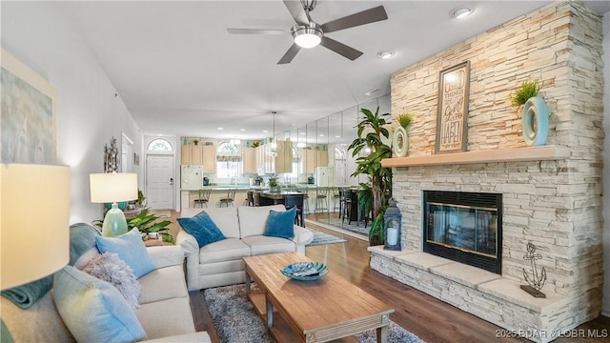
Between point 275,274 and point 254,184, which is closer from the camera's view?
point 275,274

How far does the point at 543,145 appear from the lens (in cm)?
246

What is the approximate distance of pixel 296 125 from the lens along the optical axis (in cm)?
840

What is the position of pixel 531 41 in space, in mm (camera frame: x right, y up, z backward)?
(2036, 1170, -2654)

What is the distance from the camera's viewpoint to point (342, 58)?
3604 millimetres

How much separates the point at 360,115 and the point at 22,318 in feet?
19.1

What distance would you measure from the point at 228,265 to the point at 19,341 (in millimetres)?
2386

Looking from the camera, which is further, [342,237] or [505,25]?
[342,237]

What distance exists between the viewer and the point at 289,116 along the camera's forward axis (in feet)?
23.6

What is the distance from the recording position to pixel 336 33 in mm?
2973

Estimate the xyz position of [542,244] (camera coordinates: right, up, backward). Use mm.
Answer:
(2055, -630, -2551)

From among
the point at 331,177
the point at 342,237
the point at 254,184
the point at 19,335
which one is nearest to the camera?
the point at 19,335

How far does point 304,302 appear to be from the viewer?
1.99 metres

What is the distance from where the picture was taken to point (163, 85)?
4.62m

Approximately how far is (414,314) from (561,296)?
1.16m

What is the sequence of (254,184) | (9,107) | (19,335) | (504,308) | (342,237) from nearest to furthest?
(19,335) < (9,107) < (504,308) < (342,237) < (254,184)

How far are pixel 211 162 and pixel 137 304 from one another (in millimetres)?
9301

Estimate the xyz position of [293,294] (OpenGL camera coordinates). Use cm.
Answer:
(-9, -88, -211)

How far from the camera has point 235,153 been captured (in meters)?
11.4

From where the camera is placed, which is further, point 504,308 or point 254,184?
point 254,184

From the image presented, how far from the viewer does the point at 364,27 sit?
9.30 ft

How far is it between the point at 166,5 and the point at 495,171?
3.34 meters

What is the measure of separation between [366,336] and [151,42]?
348cm
